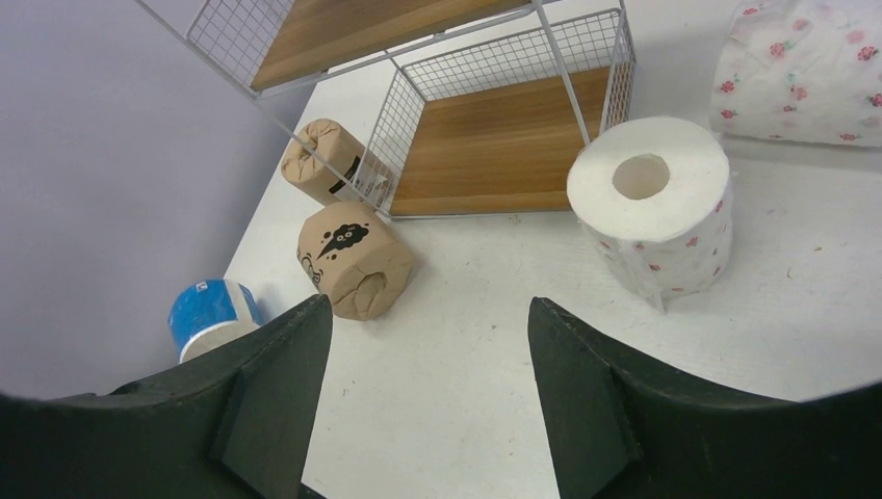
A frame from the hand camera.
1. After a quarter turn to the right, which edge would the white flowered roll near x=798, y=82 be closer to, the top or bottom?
bottom
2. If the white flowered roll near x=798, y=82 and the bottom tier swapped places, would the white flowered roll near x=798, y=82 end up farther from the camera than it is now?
yes
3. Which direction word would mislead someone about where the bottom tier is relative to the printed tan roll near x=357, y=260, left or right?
left
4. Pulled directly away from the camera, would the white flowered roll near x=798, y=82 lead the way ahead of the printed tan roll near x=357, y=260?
no
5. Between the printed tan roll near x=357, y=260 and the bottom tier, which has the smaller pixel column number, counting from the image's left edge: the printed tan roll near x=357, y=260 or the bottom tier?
the printed tan roll
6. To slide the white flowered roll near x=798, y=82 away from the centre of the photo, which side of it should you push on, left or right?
left
